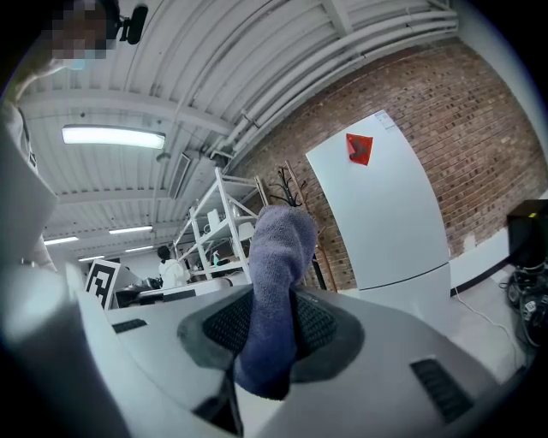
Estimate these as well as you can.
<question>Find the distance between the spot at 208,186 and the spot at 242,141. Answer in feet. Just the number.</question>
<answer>4.1</answer>
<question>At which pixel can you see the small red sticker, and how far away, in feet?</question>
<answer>359,146, 1.7 ft</answer>
